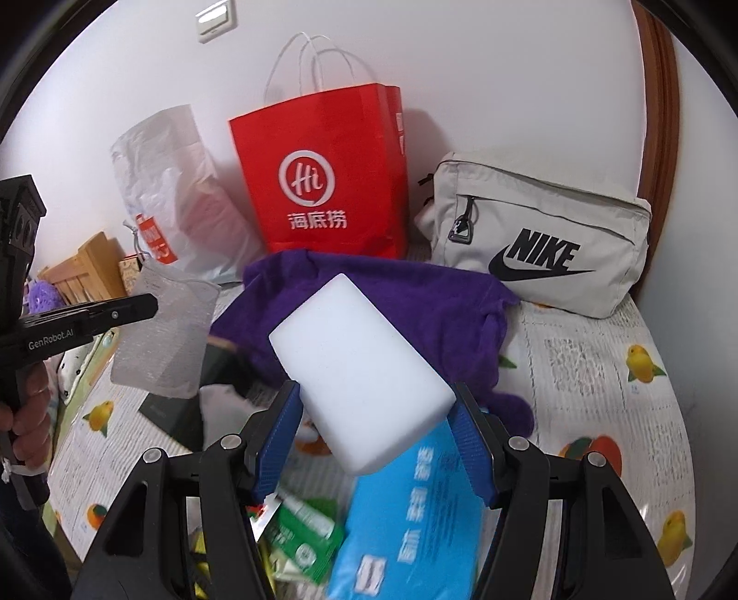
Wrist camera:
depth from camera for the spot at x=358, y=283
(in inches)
16 inches
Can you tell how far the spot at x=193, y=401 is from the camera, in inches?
8 inches
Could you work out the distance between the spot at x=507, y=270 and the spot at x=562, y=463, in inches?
12 inches
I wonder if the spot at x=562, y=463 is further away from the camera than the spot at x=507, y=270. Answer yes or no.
no
